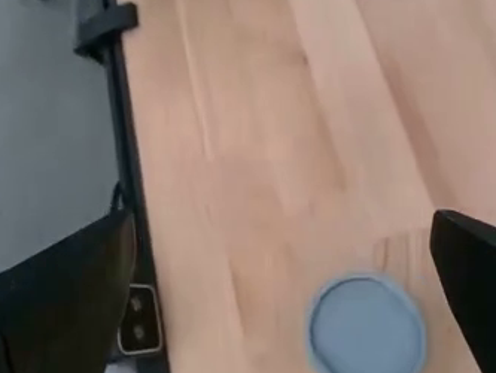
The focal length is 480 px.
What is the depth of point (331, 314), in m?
0.27
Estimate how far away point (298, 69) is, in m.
0.36
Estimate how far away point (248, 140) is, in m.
0.36
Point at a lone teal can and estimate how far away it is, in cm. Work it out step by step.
Pixel: (367, 331)
Edge pixels: (307, 336), (425, 336)
Size in the image = 425 − 307 = 118 px
Actual size ≈ 6.3 cm
Distance = focal length × actual size / size in the image = 480 × 6.3 / 118 = 25.6 cm
